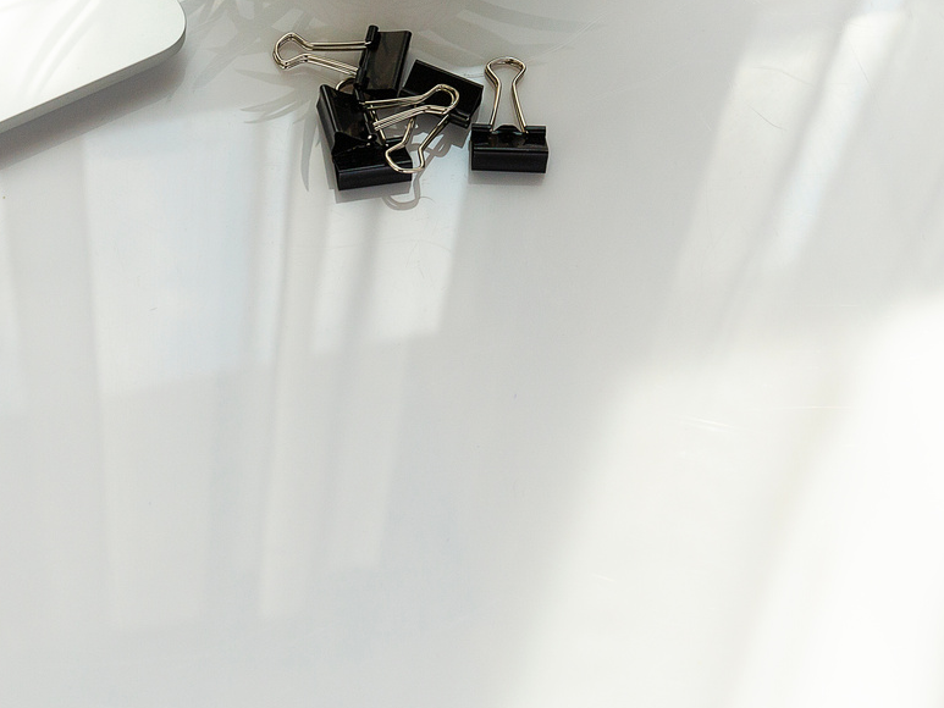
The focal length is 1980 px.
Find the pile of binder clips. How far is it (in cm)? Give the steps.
Pixel: (410, 111)
Edges: (276, 65), (545, 143)
Size in the image = √((545 − 276)² + (143 − 65)²) = 280 px
Actual size ≈ 7.3 cm
Distance = focal length × actual size / size in the image = 1980 × 7.3 / 280 = 51.6 cm
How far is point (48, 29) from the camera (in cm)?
51.4
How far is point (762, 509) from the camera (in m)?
0.479
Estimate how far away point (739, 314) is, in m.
0.501
